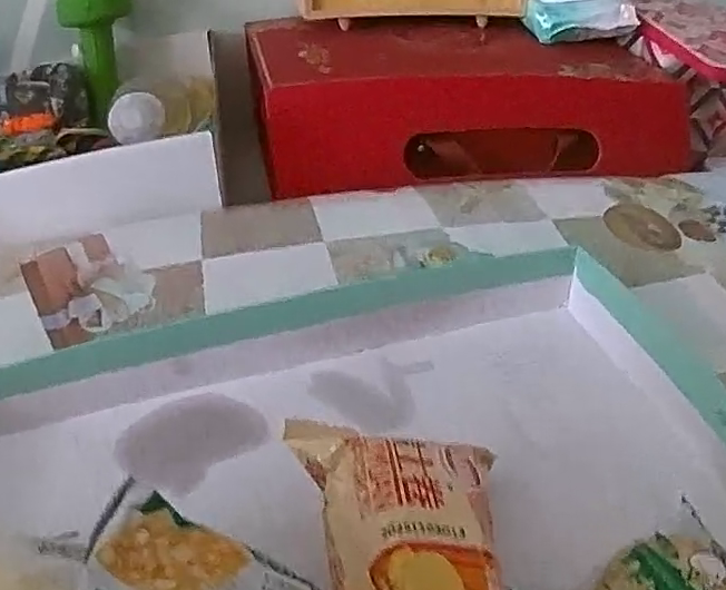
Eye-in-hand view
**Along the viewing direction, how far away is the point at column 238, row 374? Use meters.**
0.268 meters

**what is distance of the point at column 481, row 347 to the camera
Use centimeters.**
28.0 centimeters

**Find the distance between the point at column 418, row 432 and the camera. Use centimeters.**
24.3 centimeters

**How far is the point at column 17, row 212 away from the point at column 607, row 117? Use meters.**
0.419 meters

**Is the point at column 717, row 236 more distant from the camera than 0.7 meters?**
no

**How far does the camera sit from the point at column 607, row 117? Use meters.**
0.493 meters

